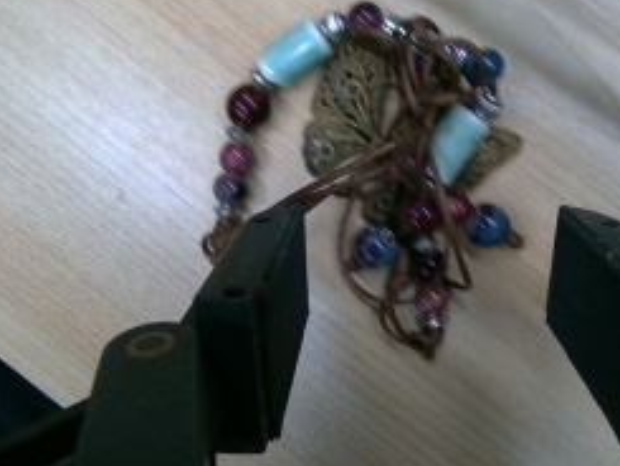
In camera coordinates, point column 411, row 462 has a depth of 0.13 meters.
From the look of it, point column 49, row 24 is 0.14 meters from the camera.
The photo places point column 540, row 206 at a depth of 0.12 meters.
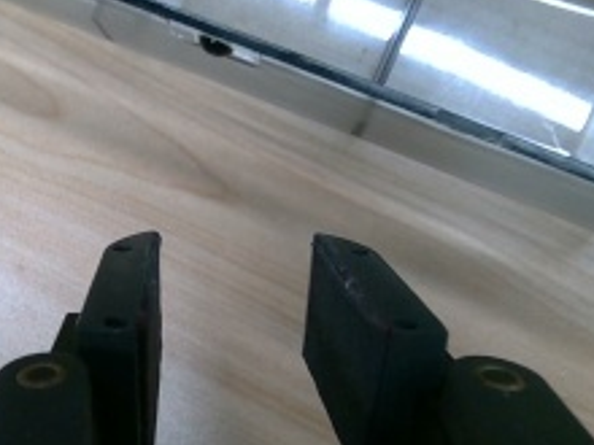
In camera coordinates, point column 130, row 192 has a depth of 0.14 meters.
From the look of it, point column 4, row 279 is 0.14 meters from the camera.
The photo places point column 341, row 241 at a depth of 0.11 meters.
